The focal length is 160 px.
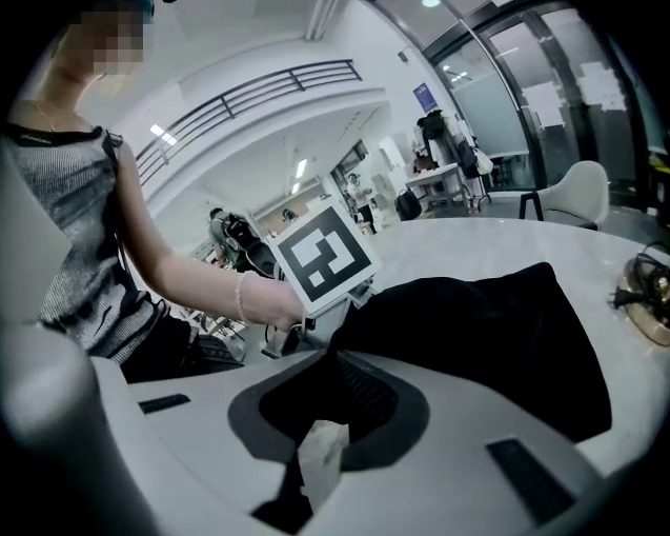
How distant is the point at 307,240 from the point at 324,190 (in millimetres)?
4884

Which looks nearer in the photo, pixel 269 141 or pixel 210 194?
pixel 269 141

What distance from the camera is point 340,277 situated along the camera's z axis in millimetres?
110

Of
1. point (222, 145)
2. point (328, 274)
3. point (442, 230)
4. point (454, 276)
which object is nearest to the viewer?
point (328, 274)

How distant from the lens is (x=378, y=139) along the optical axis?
3039 millimetres

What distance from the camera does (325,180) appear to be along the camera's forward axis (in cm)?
434.4

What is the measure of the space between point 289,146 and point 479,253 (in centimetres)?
382.3

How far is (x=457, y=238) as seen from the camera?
1.230ft

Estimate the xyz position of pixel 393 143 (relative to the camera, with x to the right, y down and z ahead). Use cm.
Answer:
(111.4, -236.6, 249.1)

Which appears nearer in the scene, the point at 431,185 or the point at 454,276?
the point at 454,276

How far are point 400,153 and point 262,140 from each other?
2430mm

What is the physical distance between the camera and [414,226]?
0.588 metres

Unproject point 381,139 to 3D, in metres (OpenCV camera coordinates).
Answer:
(1.040, -2.905, 2.969)

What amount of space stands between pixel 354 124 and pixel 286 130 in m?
2.088

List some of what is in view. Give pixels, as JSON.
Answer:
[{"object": "white tag", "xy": [319, 457]}]

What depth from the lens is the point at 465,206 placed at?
1699 millimetres

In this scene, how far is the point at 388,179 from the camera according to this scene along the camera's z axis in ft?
10.241

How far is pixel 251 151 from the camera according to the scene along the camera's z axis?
2103 mm
